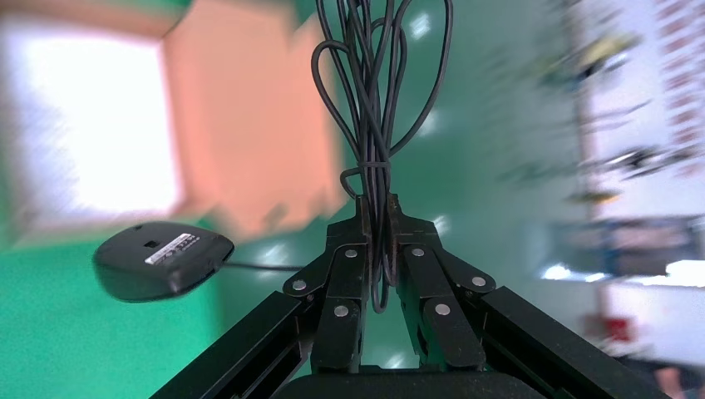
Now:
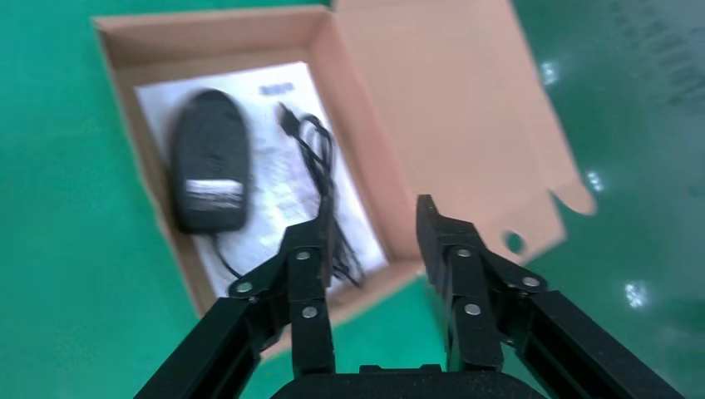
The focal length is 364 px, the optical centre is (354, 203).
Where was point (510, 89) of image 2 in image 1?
[309, 124]
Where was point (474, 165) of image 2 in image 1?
[262, 167]
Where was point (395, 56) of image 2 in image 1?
[223, 77]
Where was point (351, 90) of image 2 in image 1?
[182, 89]
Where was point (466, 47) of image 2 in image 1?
[283, 87]
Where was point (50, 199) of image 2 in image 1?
out of view
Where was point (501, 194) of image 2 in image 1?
[278, 192]
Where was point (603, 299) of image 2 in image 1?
hidden
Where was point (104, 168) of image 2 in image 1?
out of view
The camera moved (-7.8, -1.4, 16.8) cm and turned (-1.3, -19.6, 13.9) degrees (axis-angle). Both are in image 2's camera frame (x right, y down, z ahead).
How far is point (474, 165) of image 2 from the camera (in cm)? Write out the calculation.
In image 1: (262, 167)
Lens distortion: small
With the camera's turn undone = (262, 167) rotated by (1.3, 19.6, -13.9) degrees = (381, 167)
Disparity in x = 381 - 474 = -93 px
Pixels from centre = 381 - 354 = 27 px
Depth = (focal length * move right - pixels from centre * move ahead) / disparity = (364 * (-7.8) - 27 * 16.8) / (-93) = (-2839.2 - 453.6) / (-93) = -3292.8 / (-93) = 35.4 cm
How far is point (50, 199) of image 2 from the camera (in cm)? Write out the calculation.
In image 1: out of view, so can't triangulate
Estimated depth ≈ 23.7 cm
